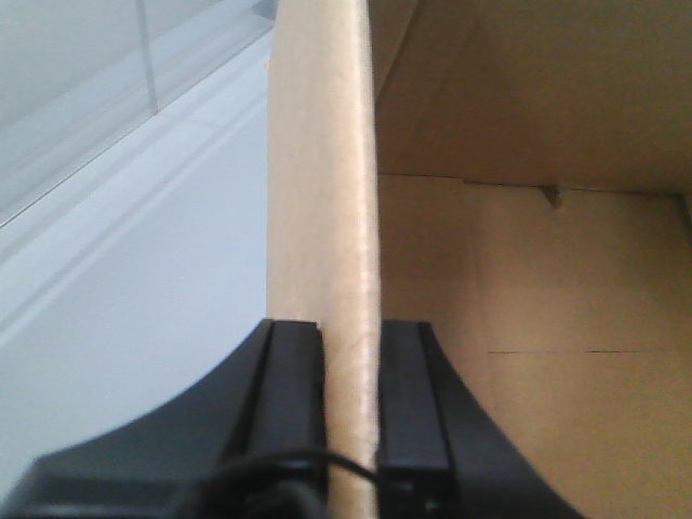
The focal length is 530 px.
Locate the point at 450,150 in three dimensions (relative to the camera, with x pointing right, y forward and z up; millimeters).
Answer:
(78, 358, 57)

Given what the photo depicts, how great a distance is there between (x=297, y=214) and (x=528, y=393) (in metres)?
0.246

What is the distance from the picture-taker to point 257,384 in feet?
0.291

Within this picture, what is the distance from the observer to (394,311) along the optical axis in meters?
0.341

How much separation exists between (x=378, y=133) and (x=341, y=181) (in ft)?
0.751

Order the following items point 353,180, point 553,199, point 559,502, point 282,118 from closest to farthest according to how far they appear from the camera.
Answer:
point 559,502, point 353,180, point 282,118, point 553,199

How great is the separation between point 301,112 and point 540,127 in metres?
0.223

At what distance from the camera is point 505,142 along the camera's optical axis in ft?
1.155

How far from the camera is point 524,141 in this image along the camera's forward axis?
0.353m

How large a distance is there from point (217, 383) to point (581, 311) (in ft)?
1.140

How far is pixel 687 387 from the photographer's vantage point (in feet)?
1.188

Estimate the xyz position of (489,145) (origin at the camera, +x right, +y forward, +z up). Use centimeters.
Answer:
(10.3, 35.5, 6.0)

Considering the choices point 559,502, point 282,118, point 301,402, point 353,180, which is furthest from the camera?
point 282,118

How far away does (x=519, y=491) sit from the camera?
0.067 metres

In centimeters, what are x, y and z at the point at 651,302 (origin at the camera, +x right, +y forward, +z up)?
(23.3, 39.1, -4.9)

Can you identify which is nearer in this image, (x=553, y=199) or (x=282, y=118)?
(x=282, y=118)

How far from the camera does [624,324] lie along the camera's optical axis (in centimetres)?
37.7

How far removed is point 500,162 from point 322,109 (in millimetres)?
273

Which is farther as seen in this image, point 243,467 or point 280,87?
point 280,87

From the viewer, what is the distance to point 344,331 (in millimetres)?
99

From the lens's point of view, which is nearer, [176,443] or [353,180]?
[176,443]

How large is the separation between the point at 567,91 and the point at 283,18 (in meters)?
0.167

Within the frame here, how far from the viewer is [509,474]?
0.070m
